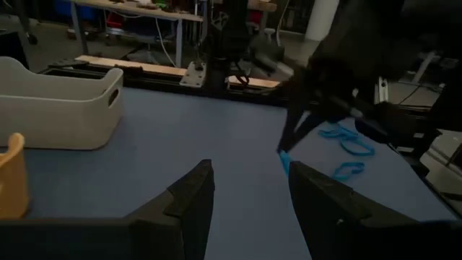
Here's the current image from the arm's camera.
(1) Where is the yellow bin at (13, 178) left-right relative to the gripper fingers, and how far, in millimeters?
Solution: Measured left/right from the fingertips, the yellow bin at (13, 178) sits 203 mm to the left.
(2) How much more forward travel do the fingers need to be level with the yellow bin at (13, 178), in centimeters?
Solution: Measured along the approach axis, the fingertips are short of the yellow bin at (13, 178) by 8.0 cm.
